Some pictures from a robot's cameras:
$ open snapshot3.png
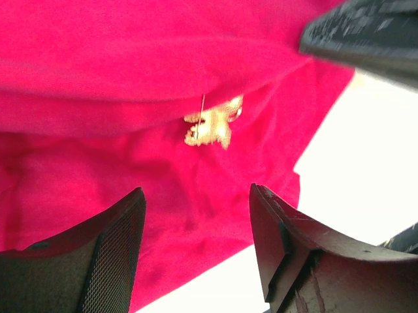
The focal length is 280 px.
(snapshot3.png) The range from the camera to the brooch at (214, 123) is 182 mm.
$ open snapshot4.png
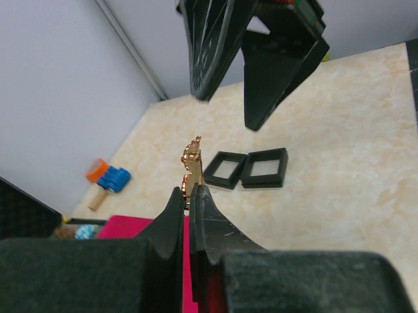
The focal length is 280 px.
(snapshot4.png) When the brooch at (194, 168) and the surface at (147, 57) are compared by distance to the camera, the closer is the brooch at (194, 168).
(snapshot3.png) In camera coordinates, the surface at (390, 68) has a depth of 134 mm.
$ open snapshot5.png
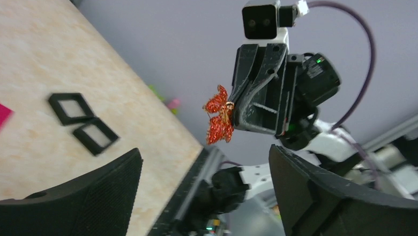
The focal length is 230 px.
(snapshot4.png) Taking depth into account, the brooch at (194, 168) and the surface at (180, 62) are 794 mm apart.
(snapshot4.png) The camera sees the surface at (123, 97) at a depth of 863 mm.
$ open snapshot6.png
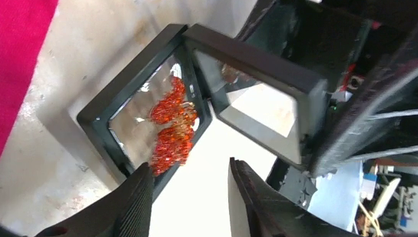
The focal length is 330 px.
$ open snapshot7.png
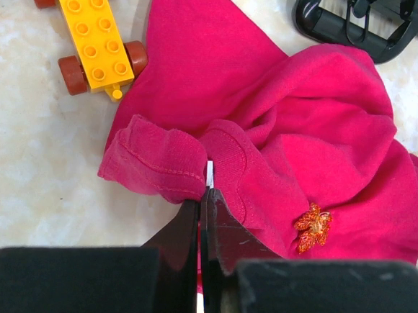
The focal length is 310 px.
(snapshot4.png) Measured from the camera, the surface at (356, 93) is 537 mm away.
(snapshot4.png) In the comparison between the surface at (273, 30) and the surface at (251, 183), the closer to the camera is the surface at (273, 30).
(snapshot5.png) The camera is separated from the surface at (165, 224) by 494 mm.
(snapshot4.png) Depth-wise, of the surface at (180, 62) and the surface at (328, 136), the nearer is the surface at (328, 136).
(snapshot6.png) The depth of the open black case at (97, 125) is 127 mm.
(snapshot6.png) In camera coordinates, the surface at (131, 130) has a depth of 145 mm.
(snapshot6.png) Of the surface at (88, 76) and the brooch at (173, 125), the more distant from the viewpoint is the brooch at (173, 125).
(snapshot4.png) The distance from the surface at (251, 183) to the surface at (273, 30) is 292 mm.
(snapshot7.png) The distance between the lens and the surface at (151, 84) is 245 mm.
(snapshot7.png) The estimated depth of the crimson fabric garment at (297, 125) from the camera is 279 mm.
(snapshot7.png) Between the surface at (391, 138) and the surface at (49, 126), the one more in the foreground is the surface at (49, 126).
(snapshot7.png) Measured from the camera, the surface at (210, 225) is 98 mm away.
